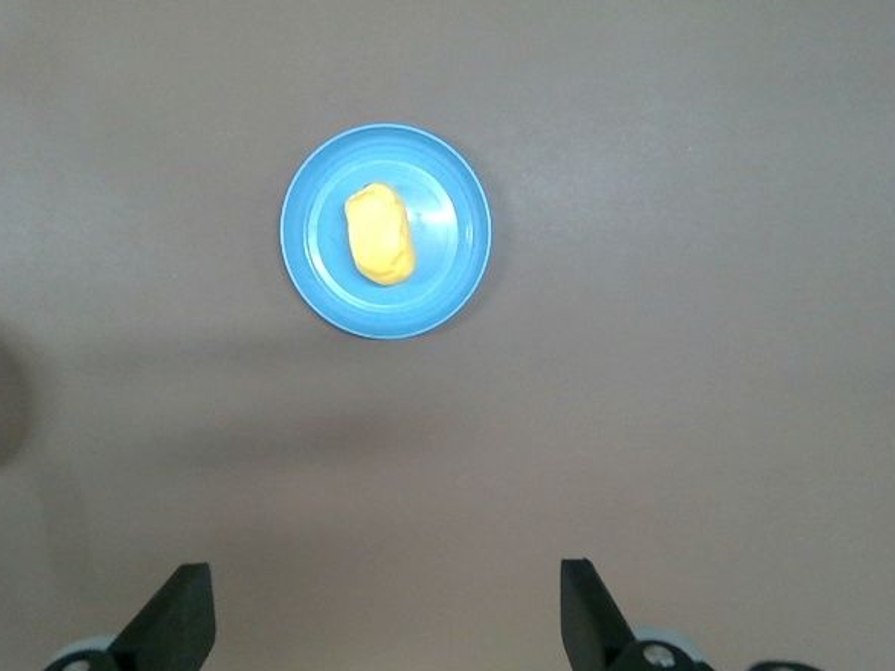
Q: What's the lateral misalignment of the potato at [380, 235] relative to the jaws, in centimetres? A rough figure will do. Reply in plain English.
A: The lateral offset of the potato at [380, 235] from the gripper fingertips is 3 centimetres to the left.
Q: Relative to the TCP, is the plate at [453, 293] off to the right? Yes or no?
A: yes
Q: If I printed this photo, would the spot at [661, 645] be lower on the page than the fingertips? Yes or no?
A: Yes.
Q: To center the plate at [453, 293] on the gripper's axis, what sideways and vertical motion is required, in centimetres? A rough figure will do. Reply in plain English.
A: The alignment correction needed for the plate at [453, 293] in the end effector's frame is 4 centimetres to the right and 7 centimetres up.
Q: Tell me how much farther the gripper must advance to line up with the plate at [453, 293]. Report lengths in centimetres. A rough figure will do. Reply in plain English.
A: Along where the gripper points, the separation between its tips and the plate at [453, 293] is 42 centimetres.
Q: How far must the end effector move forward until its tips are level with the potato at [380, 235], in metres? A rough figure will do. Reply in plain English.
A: Measured along the approach axis, the fingertips are short of the potato at [380, 235] by 0.38 metres.
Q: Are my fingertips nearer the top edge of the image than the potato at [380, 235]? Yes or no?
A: No.
